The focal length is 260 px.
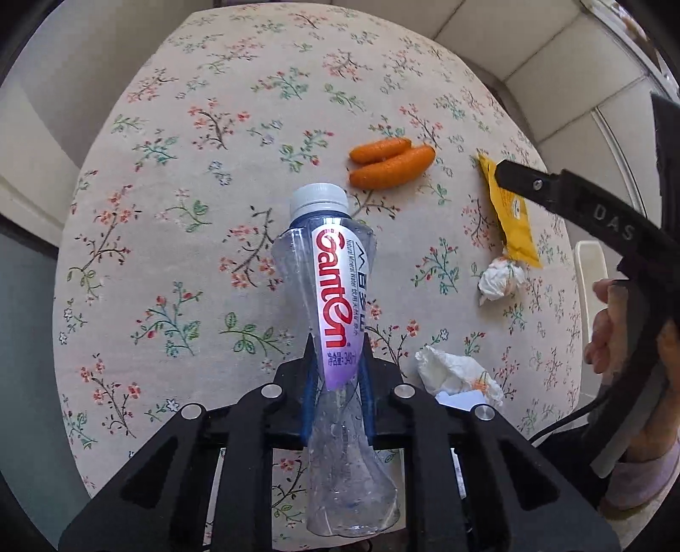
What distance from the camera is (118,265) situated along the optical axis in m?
0.130

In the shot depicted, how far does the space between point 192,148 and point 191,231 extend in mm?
68

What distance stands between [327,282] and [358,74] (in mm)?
248

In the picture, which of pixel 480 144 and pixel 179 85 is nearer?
pixel 179 85

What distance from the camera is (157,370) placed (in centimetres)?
12.8

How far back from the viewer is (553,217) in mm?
289

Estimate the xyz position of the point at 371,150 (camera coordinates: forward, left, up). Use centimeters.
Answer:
(18.5, -2.5, 9.8)

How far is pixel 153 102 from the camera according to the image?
0.150m

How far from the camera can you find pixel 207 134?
0.162 metres

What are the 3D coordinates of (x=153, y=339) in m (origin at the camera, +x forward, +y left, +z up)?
(0.132, 0.118, -0.039)

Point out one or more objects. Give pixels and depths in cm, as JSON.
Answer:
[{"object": "bottle", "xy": [336, 340], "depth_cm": 9.0}]

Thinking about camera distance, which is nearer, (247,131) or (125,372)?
(125,372)

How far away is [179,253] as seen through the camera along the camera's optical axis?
0.477ft

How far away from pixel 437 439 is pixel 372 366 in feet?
0.128

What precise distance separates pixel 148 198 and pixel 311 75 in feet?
0.611

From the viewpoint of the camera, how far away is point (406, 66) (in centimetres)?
24.1

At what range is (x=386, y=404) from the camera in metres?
0.071

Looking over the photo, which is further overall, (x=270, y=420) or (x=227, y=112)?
(x=227, y=112)
